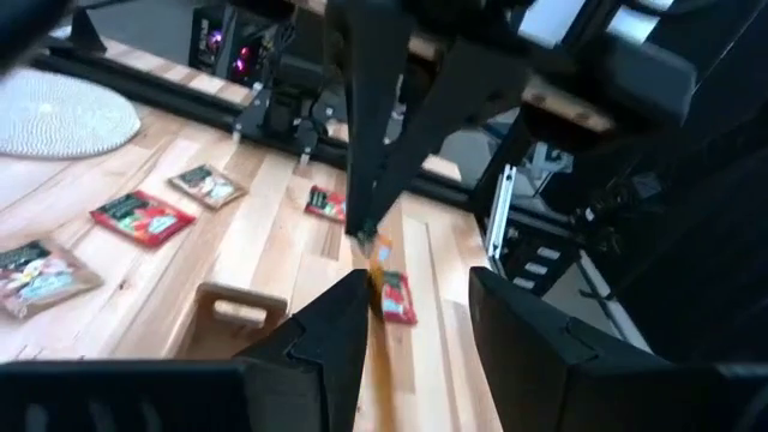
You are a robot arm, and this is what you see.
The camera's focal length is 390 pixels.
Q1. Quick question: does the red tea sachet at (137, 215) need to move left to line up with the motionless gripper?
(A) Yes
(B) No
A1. (B) No

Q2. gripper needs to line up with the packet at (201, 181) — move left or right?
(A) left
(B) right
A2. (A) left

